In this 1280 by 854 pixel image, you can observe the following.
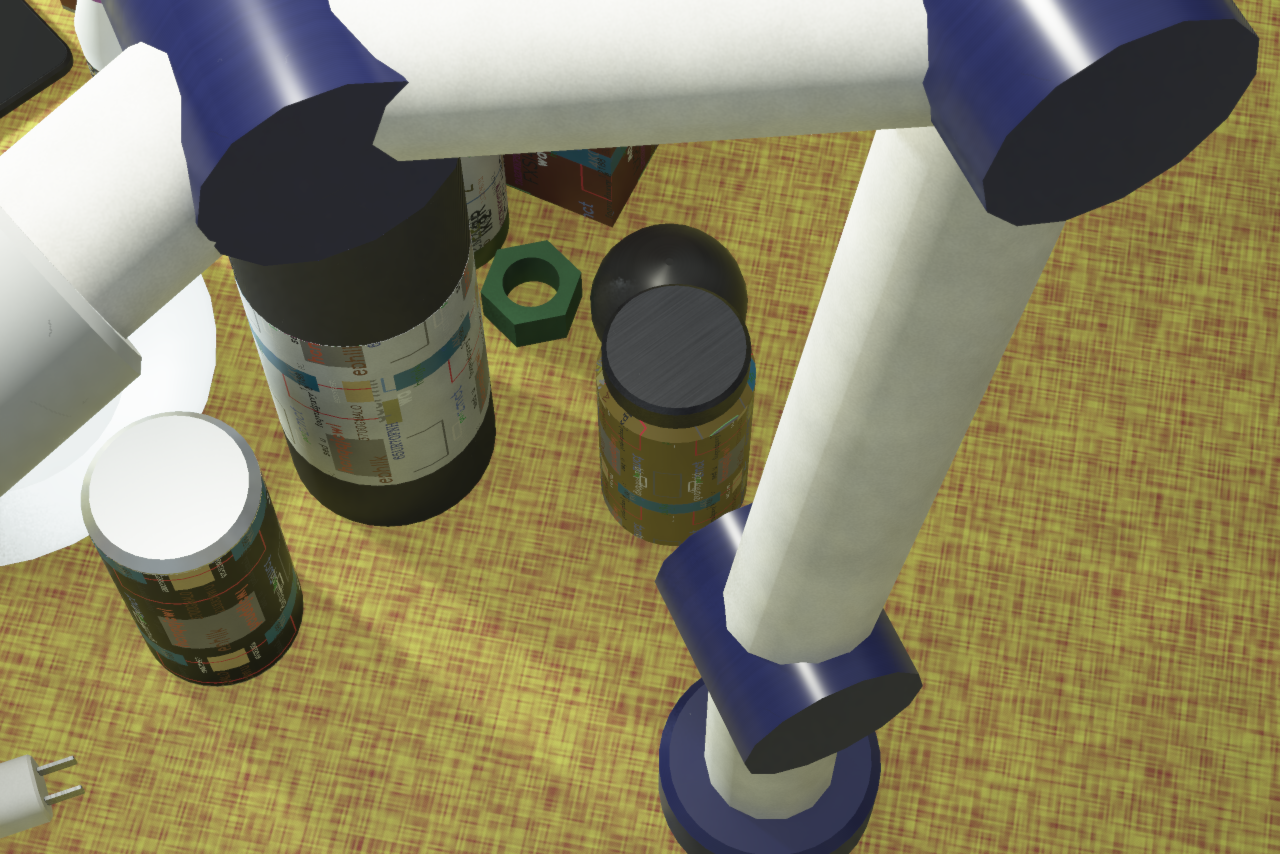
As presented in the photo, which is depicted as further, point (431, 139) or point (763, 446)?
point (763, 446)

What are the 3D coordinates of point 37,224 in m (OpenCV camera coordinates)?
(-0.133, -0.045, 0.511)

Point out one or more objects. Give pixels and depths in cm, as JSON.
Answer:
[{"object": "nut", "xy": [529, 269], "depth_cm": 101.0}, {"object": "can", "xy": [194, 546], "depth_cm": 82.8}]

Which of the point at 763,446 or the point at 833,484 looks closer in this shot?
the point at 833,484

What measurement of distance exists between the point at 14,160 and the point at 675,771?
0.435 metres

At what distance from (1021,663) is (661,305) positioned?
21.4 centimetres

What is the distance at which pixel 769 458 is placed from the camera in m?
0.669

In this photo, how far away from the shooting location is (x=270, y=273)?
2.596 feet

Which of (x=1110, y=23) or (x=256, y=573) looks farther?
(x=256, y=573)

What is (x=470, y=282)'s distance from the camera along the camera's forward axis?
0.856 meters

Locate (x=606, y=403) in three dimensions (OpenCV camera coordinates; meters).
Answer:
(-0.013, -0.009, 0.876)

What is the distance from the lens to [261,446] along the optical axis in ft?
3.223

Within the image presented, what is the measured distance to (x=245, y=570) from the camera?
2.800 feet

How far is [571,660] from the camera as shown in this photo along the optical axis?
3.076 feet

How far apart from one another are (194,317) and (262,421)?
0.054 m

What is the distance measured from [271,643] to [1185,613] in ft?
1.218

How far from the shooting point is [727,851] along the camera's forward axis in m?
0.867

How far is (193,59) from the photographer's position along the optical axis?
1.680 feet
